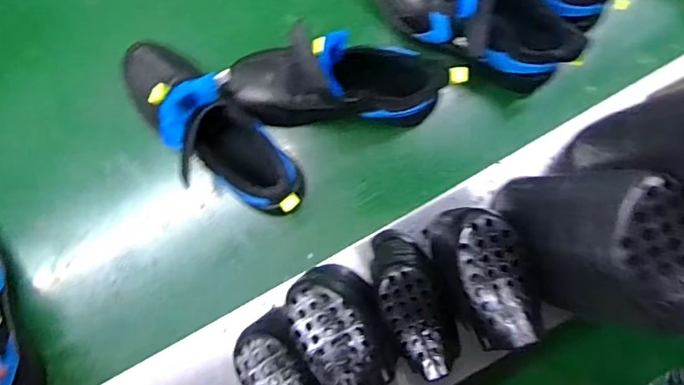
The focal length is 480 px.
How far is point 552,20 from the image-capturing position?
24.92 inches

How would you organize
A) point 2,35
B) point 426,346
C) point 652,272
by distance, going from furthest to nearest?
1. point 2,35
2. point 426,346
3. point 652,272

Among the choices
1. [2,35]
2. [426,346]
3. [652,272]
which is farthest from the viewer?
[2,35]

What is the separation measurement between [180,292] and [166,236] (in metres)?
0.082

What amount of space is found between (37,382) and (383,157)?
1.893 feet

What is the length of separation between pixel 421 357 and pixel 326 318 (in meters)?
0.110

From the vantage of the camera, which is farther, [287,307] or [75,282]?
[75,282]

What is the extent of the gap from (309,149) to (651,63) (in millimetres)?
543

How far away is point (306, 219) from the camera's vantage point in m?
0.709

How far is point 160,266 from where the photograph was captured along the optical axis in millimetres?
666

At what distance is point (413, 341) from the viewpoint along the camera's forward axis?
0.522 meters

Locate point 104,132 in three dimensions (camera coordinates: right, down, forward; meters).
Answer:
(-0.333, -0.084, 0.664)

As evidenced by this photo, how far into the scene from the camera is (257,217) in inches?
27.19

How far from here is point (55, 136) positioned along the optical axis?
64.9 centimetres

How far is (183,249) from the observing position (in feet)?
2.202

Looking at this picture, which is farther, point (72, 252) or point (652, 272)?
point (72, 252)

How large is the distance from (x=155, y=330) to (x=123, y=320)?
46 millimetres

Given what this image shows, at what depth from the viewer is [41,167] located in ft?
2.126

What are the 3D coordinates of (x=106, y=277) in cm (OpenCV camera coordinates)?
(-33.1, 12.0, 65.6)

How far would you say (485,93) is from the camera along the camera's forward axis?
720mm

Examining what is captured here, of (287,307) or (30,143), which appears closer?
(287,307)

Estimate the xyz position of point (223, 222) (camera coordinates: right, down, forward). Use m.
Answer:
(-0.171, 0.044, 0.682)

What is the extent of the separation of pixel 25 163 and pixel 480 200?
633 millimetres
